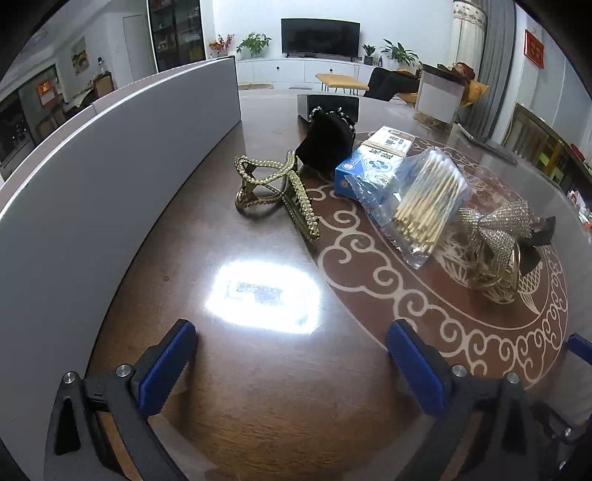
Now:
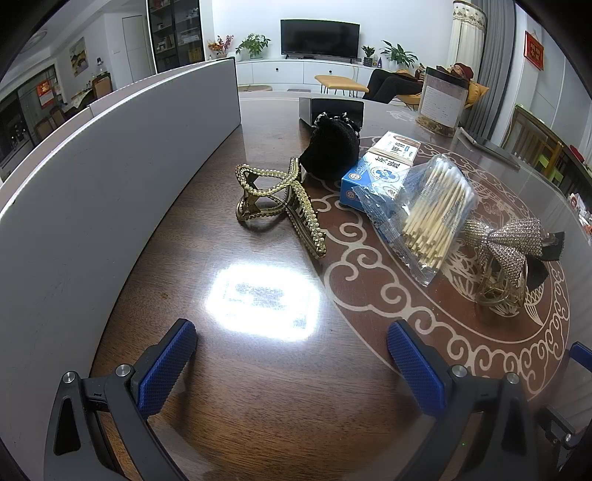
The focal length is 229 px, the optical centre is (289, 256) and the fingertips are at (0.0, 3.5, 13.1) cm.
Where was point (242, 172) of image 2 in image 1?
[241, 162]
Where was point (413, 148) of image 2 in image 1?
[407, 141]
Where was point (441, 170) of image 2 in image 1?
[434, 161]
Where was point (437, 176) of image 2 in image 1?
[430, 166]
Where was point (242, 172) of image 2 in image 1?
[240, 163]
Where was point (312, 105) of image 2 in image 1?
[309, 101]
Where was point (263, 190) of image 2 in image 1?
[261, 179]
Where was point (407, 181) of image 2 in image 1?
[399, 170]
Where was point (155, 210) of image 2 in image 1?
[155, 204]
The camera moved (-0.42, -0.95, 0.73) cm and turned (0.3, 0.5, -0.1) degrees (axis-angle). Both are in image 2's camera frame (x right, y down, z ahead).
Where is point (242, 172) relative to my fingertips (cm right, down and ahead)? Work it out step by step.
In image 1: (241, 162)
Lens distortion: small
With the camera's turn undone = (241, 162) rotated by (-0.3, -0.5, 0.1) degrees = (239, 163)
Shift in y = 163 - 172 = -9 px, too small to triangulate
Estimated depth ≈ 14.5 cm
Right of the camera ≈ -3.1 cm
Down from the camera ≈ -5.7 cm
Offset = (right, down, depth) - fingertips = (-3.1, -5.7, 14.5) - (0.0, 3.5, 13.1) = (-3.1, -9.2, 1.4) cm
Between the fingers? no
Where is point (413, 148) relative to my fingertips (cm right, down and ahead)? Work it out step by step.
In image 1: (407, 141)
Lens distortion: too large to triangulate
Estimated depth ≈ 19.1 cm
Right of the camera ≈ 12.7 cm
Down from the camera ≈ -11.0 cm
Offset = (right, down, depth) - fingertips = (12.7, -11.0, 19.1) - (0.0, 3.5, 13.1) = (12.7, -14.5, 6.0) cm
Between the fingers? no
